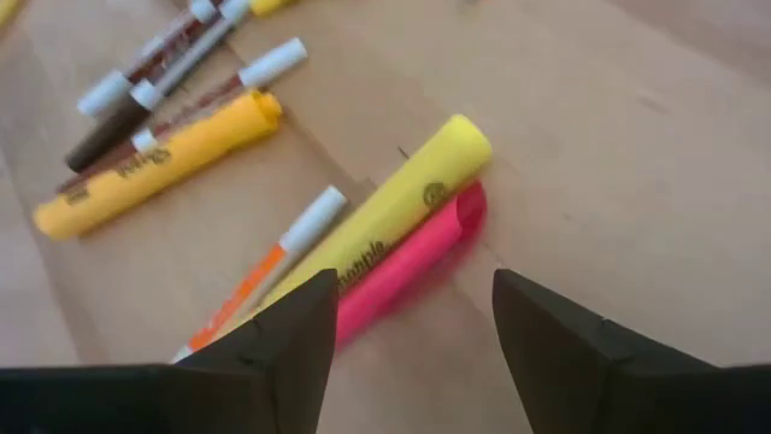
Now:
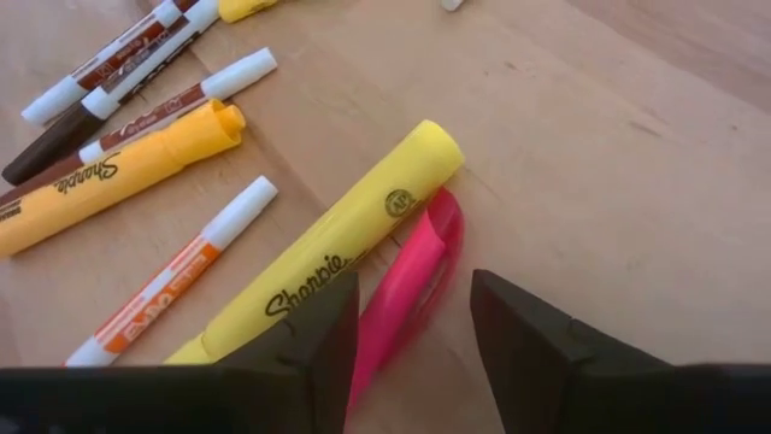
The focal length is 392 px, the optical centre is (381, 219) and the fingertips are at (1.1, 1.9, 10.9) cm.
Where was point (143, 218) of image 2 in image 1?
[193, 198]
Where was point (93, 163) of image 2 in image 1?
[147, 150]
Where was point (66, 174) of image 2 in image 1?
[123, 160]
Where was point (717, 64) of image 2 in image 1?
[720, 40]
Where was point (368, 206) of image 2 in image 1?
[406, 197]
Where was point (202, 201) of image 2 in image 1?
[246, 182]
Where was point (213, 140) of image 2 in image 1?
[254, 126]
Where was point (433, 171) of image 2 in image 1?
[464, 164]
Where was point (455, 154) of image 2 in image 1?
[484, 148]
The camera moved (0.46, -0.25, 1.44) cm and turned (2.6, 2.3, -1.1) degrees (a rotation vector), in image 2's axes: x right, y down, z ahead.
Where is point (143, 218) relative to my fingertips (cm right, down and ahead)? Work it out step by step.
In image 1: (193, 198)
Lens distortion: small
With the camera's turn undone = (193, 198) rotated by (-2.6, -2.3, 1.1) degrees = (174, 212)
Disparity in x = 174 − 143 = 31 px
Pixels from centre = 174 − 381 = -207 px
Depth = (focal length × move right − pixels from centre × move ahead) ÷ disparity = (392 × 0.46 − (-207) × 1.44) ÷ 31 = (180.32 − (-298.08)) ÷ 31 = 478.4 ÷ 31 = 15.4 cm
Right of the camera = (x − centre x) × depth ÷ focal length = (143 − 381) × 15.4 ÷ 392 = -9.4 cm
Down from the camera = (y − centre y) × depth ÷ focal length = (218 − 219) × 15.4 ÷ 392 = 0.0 cm
Offset = (right, down, depth) − fingertips = (-9.4, 0.0, 15.4) − (1.1, 1.9, 10.9) = (-10.5, -1.9, 4.5) cm
Is that point where the fingertips would close? no
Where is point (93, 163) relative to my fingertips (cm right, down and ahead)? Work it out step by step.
In image 1: (147, 150)
Lens distortion: small
With the camera's turn undone = (147, 150) rotated by (-2.6, -2.3, 1.1) degrees = (128, 162)
Disparity in x = 128 − 93 = 35 px
Pixels from centre = 128 − 381 = -253 px
Depth = (focal length × move right − pixels from centre × move ahead) ÷ disparity = (392 × 0.46 − (-253) × 1.44) ÷ 35 = (180.32 − (-364.32)) ÷ 35 = 544.64 ÷ 35 = 15.6 cm
Right of the camera = (x − centre x) × depth ÷ focal length = (93 − 381) × 15.6 ÷ 392 = -11.5 cm
Down from the camera = (y − centre y) × depth ÷ focal length = (163 − 219) × 15.6 ÷ 392 = -2.2 cm
Offset = (right, down, depth) − fingertips = (-11.5, -2.2, 15.6) − (1.1, 1.9, 10.9) = (-12.6, -4.1, 4.7) cm
Is that point where the fingertips would close? no
